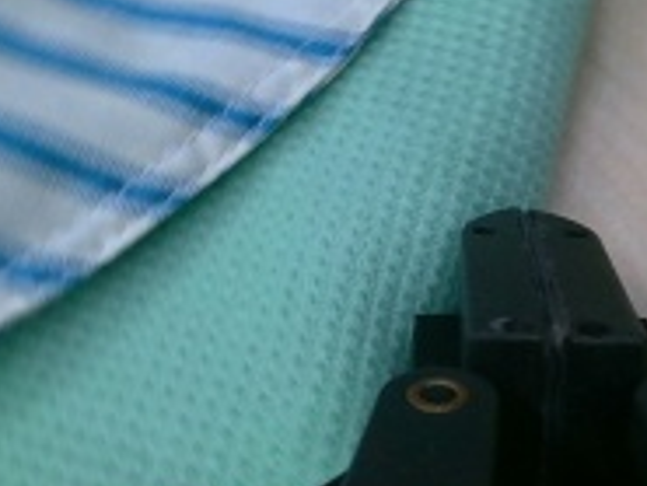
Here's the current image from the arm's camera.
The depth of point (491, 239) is 91 mm.
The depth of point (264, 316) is 96 mm.
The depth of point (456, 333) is 84 mm.
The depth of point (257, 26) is 122 mm.
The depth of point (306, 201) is 101 mm.
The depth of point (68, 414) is 97 mm.
